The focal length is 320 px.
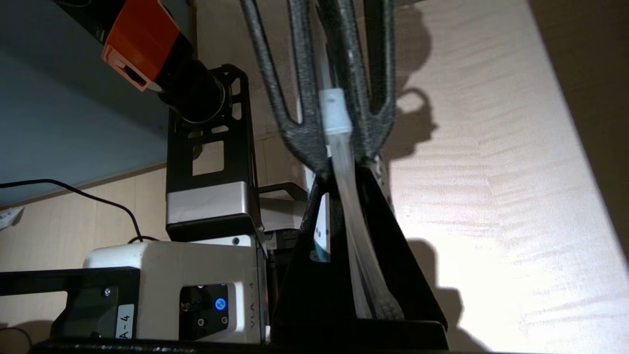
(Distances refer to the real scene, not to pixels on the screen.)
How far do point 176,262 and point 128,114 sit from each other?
859 mm

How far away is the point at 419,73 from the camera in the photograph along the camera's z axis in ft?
1.065

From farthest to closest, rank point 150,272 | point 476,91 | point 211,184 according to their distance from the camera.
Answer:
1. point 211,184
2. point 476,91
3. point 150,272

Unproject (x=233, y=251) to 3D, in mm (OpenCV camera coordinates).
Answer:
(-106, 98, 414)

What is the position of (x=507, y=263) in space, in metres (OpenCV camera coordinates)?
(0.158, 0.071, 0.257)

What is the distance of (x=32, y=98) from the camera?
831mm

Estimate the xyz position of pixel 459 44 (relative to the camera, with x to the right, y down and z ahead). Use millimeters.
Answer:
(147, -133, 321)

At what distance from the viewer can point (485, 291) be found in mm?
256

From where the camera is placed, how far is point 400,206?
293 millimetres

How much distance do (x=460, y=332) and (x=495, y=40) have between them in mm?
273

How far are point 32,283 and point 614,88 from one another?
1.533 ft

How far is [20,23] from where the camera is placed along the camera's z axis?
2.108ft

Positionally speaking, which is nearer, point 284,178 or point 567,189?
point 567,189

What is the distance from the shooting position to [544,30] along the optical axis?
30.2cm

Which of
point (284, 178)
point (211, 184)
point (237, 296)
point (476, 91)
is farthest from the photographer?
point (284, 178)

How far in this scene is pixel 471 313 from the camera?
25.4 centimetres

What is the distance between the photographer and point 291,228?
848mm

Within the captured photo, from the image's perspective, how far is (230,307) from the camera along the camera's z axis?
435mm

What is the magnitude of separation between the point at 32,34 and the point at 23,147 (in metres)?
0.553

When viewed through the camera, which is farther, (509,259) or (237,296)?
(237,296)

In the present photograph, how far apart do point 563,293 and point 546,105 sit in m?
0.159

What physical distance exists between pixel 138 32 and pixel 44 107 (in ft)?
2.489
